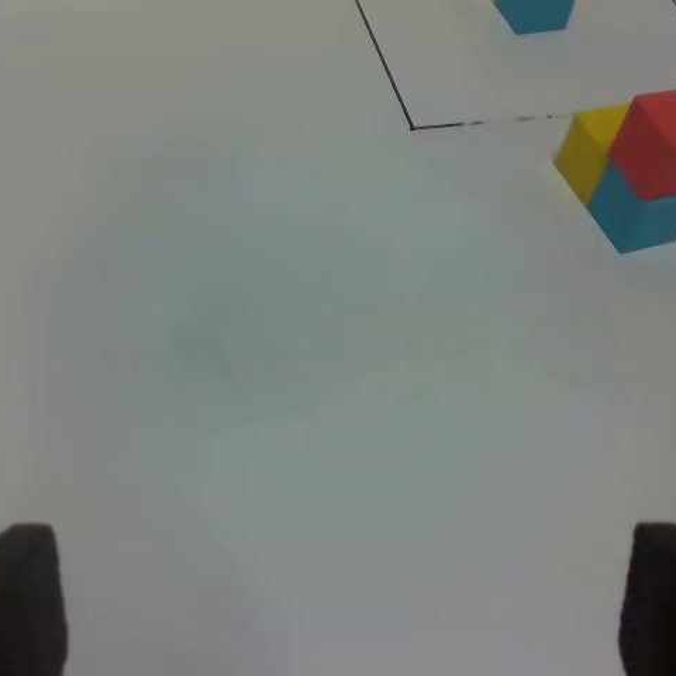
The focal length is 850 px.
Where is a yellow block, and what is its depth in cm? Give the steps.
Pixel: (582, 161)
Endpoints: (571, 186), (605, 107)
Size in pixels = sqrt((605 - 571)^2 + (186 - 107)^2) = 86 px
Actual size: about 4.8 cm
Distance = focal length * actual size / size in pixels = 850 * 4.8 / 86 = 47.4 cm
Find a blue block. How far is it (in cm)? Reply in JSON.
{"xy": [635, 224], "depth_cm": 47.3}
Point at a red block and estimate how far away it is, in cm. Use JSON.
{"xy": [673, 140], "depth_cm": 43.6}
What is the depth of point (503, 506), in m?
0.387
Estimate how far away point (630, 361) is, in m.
0.439
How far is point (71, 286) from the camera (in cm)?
44.4
